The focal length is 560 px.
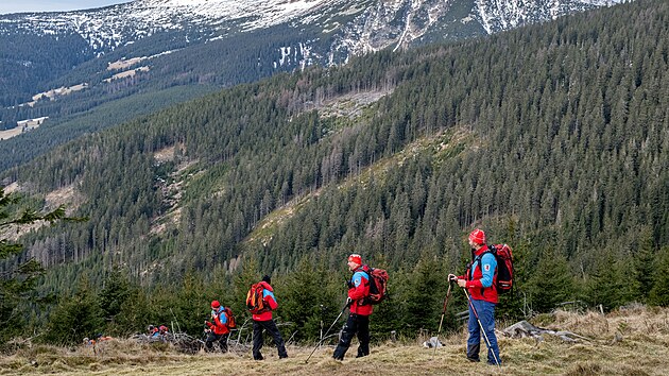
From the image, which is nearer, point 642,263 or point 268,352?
point 268,352

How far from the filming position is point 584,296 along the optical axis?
1719 inches

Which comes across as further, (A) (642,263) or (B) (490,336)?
(A) (642,263)

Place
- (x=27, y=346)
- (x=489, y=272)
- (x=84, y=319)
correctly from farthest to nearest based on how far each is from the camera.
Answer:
(x=84, y=319) > (x=27, y=346) > (x=489, y=272)

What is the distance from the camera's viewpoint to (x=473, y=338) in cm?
1399

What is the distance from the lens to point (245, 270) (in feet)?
163

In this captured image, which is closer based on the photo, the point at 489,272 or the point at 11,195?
the point at 489,272

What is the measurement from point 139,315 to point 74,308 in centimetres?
730

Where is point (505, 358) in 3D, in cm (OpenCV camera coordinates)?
(438, 436, 1420)

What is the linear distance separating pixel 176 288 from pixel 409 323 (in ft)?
126

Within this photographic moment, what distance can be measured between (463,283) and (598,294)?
35.8 m

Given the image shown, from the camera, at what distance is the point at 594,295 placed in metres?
44.2

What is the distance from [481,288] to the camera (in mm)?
13477

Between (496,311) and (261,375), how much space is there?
2635 centimetres

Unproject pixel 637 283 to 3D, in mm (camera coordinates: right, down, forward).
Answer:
(24382, 7643, 44656)

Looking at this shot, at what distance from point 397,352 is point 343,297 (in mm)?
33231

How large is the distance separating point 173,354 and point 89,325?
68.0 ft

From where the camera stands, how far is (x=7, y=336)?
2959cm

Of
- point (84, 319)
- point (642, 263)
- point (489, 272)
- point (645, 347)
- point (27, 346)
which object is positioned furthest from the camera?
point (642, 263)

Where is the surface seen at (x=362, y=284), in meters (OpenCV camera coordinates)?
(0.75, 2.55, 14.75)

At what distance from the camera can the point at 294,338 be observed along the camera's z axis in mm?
38406

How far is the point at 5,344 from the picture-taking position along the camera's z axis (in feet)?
67.4

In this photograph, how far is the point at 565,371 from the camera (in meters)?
13.2
